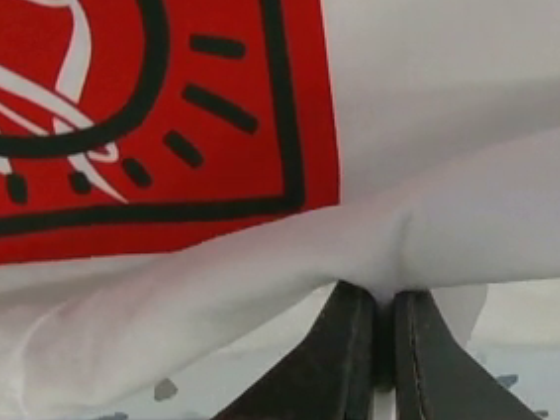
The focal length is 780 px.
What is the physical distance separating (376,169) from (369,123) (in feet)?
0.05

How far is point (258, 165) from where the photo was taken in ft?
0.82

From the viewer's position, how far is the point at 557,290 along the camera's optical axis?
253 millimetres

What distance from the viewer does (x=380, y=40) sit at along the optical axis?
0.756 feet

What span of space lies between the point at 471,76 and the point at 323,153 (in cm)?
5.2

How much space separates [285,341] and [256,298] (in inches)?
5.02

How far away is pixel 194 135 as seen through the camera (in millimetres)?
249

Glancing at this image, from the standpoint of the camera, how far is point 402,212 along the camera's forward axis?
132mm

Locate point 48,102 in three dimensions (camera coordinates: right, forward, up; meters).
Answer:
(-0.070, 0.249, 0.033)

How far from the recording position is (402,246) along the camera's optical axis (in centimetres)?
13.4

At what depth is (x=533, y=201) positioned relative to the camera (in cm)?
13.2

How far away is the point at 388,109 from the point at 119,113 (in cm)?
8.3

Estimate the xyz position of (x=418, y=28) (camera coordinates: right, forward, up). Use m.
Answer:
(0.041, 0.228, 0.054)

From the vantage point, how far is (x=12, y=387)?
27.5 centimetres

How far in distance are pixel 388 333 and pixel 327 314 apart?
15 millimetres

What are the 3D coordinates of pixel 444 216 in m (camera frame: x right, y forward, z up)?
(0.028, 0.131, -0.001)

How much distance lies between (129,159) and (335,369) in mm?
170

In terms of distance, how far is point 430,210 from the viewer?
131mm

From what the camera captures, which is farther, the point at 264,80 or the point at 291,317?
the point at 291,317
